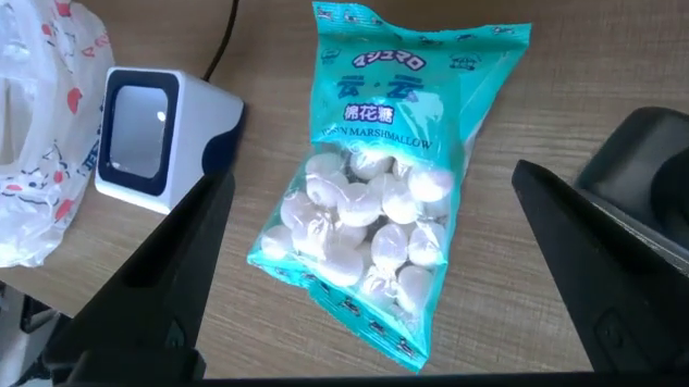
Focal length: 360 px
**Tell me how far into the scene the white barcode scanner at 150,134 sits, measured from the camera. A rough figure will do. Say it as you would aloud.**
twenty-six centimetres

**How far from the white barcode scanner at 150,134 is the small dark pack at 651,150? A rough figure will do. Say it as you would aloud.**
twenty-nine centimetres

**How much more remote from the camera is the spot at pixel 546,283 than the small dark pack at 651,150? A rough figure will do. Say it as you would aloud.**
ten centimetres

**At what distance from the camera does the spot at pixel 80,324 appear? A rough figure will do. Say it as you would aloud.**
seven centimetres

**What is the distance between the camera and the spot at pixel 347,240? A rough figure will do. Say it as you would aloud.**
twenty-one centimetres

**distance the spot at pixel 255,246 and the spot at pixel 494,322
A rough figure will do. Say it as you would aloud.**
sixteen centimetres

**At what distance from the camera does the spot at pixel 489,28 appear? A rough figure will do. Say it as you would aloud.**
nineteen centimetres

